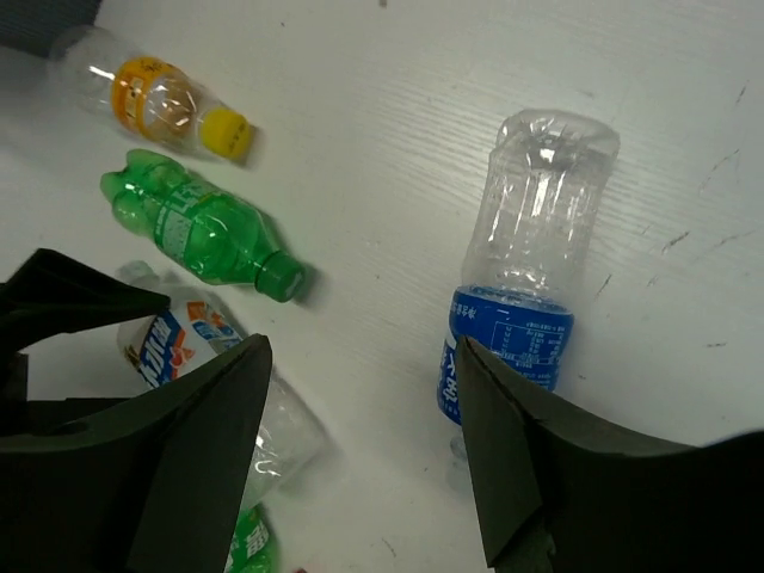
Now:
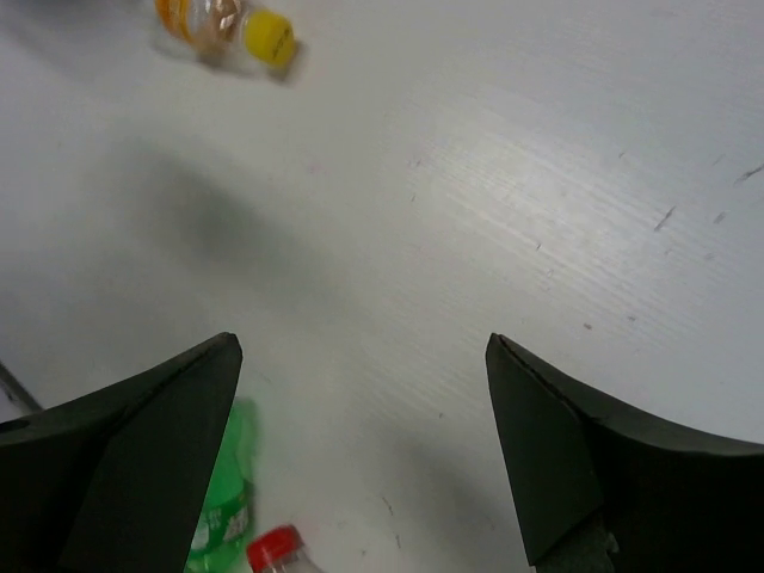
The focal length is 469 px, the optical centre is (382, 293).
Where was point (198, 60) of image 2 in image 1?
[159, 145]
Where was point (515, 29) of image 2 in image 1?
[455, 108]
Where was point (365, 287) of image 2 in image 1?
[346, 357]
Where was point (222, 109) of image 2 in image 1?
hidden
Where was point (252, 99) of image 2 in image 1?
[217, 183]
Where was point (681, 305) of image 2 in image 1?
[626, 363]
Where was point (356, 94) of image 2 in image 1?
[314, 176]
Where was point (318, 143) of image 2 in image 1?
[285, 224]
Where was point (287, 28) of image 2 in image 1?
[241, 123]
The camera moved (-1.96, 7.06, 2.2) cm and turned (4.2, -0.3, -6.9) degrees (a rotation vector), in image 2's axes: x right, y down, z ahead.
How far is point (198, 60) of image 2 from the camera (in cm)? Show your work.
Match in image 1: (159, 145)
Lens distortion: small
Without the rotation = (159, 145) rotated by (-4.2, 0.3, 6.9) degrees = (184, 158)
Disparity in y = 158 - 60 = 98 px
Pixels from centre = 158 - 293 = -135 px
Depth = (focal length * move down - pixels from centre * move ahead) / disparity = (469 * 7.06 - (-135) * 2.2) / 98 = (3311.14 - (-297)) / 98 = 3608.14 / 98 = 36.8 cm
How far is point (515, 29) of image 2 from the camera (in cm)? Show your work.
Match in image 1: (455, 108)
Lens distortion: small
Without the rotation = (455, 108) rotated by (-4.2, 0.3, 6.9) degrees = (475, 156)
Disparity in y = 156 - 29 = 127 px
Pixels from centre = 156 - 293 = -137 px
Depth = (focal length * move down - pixels from centre * move ahead) / disparity = (469 * 7.06 - (-137) * 2.2) / 127 = (3311.14 - (-301.4)) / 127 = 3612.54 / 127 = 28.4 cm
